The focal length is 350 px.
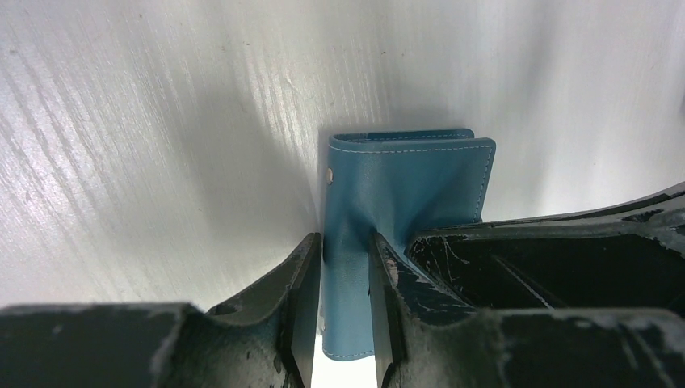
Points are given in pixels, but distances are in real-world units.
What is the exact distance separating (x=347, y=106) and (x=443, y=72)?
0.150 feet

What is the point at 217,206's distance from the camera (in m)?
0.127

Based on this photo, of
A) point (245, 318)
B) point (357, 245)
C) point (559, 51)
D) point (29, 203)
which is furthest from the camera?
point (559, 51)

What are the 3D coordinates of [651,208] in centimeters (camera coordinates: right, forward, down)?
(9.1, 10.3, 0.4)

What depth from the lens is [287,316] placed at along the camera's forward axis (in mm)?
72

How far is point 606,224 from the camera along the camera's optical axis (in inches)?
4.05

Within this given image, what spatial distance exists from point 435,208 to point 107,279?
0.128 m

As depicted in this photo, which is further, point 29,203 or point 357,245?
point 357,245

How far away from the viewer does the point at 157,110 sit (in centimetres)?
10.8

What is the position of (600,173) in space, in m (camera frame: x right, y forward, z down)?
(0.165, 0.226, -0.014)

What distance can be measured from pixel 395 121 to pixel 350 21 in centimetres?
4.3

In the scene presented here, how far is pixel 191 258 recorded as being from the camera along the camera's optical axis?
0.427 ft

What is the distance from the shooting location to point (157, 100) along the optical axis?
10.7 centimetres

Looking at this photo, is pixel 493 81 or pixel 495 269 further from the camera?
pixel 493 81

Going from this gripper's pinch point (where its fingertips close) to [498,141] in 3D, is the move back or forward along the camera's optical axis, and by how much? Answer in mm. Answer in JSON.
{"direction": "forward", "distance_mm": 26}

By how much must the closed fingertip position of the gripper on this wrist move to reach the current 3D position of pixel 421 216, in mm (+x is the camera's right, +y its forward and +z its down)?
(34, 3, -9)

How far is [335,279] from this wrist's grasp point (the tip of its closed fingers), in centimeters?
1.7

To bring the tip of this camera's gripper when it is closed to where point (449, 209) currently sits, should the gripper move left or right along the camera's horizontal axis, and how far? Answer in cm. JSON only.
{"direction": "right", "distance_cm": 4.7}

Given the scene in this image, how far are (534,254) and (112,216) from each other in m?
0.140

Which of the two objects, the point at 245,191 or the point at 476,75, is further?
the point at 476,75

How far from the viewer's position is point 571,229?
0.356ft

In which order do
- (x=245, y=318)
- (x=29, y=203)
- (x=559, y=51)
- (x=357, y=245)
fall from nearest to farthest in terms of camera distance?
1. (x=245, y=318)
2. (x=29, y=203)
3. (x=357, y=245)
4. (x=559, y=51)

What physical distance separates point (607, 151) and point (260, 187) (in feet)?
0.714

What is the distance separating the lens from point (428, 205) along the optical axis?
0.151 meters

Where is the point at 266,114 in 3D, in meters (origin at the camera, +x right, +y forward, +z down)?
(-0.029, 0.123, -0.028)

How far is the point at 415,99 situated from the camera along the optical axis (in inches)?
5.75
